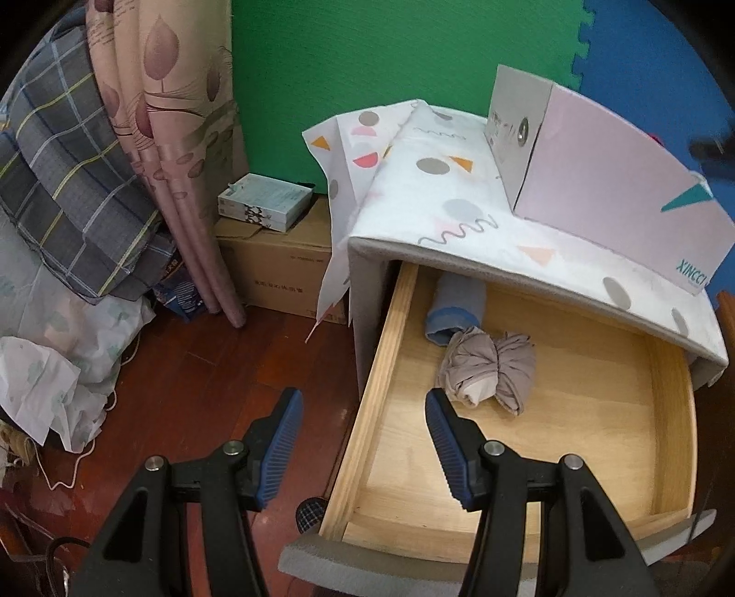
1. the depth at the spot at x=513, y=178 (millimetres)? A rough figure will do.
174 millimetres.
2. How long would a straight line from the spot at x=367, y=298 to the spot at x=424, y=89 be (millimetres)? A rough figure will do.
392 millimetres.
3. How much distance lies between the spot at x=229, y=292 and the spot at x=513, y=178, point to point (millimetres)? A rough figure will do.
504 millimetres.
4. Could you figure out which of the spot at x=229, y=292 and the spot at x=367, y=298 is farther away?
The spot at x=229, y=292.
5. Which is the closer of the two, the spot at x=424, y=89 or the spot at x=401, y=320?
The spot at x=401, y=320.
